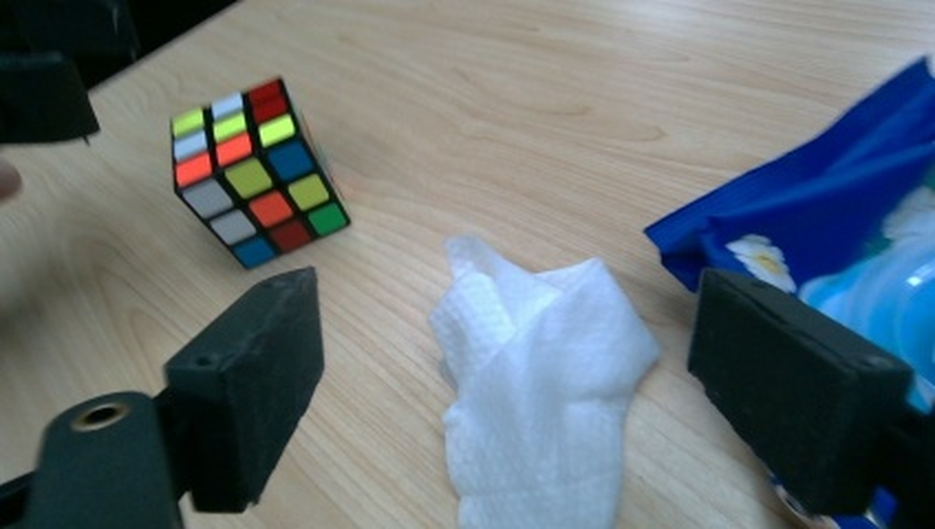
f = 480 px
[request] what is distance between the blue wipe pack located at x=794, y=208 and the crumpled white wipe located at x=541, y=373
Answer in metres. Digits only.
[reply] 0.092
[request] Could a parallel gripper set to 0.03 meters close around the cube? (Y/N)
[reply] N
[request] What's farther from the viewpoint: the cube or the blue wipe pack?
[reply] cube
